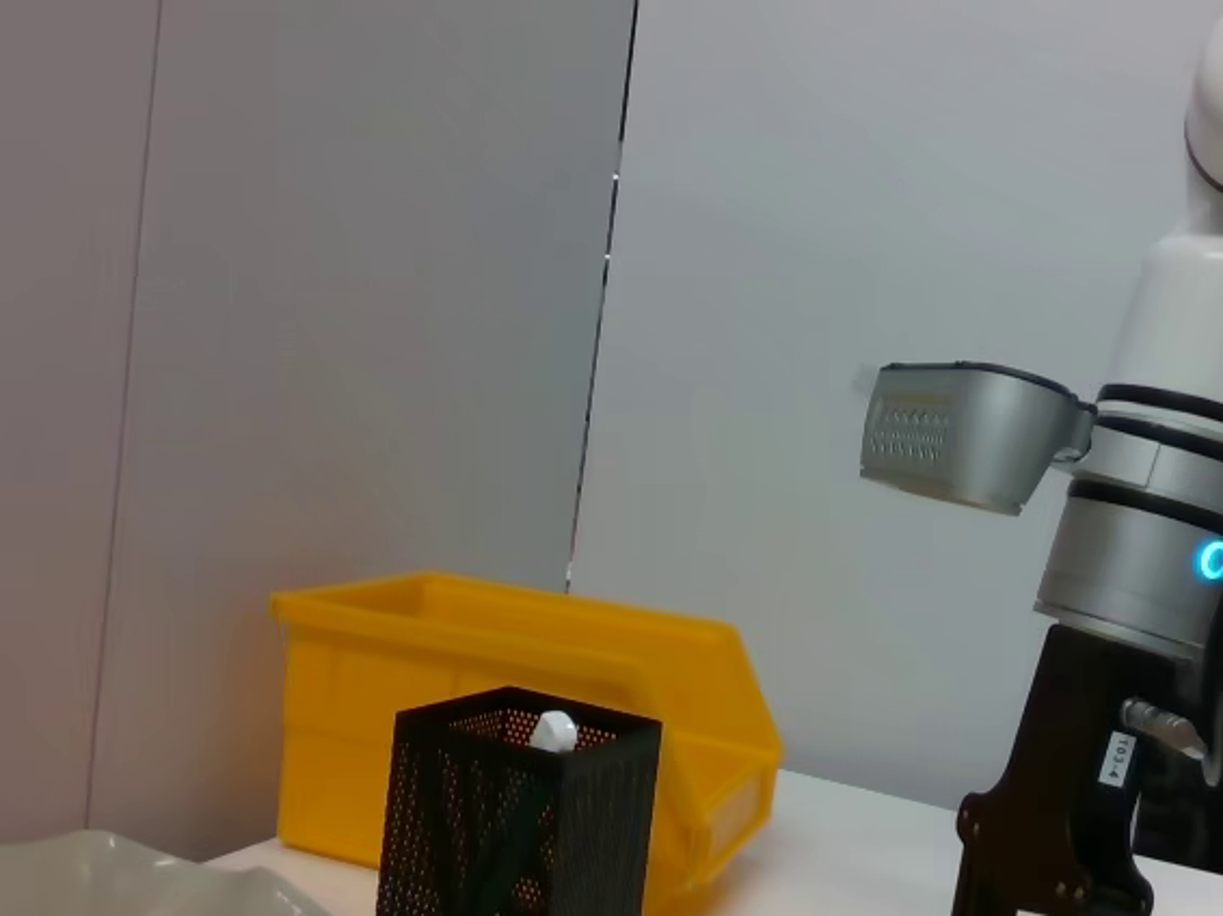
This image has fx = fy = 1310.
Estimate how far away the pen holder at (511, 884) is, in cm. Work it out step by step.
Real size ≈ 9.6 cm
Edge pixels: (383, 853), (645, 879)
Size in the image = sqrt((645 - 383)^2 + (879 - 853)^2) = 263 px
Depth = focal length * real size / size in the image = 1310 * 9.6 / 263 = 47.8 cm
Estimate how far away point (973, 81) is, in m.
0.842
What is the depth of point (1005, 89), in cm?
83.7
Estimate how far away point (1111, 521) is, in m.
0.458
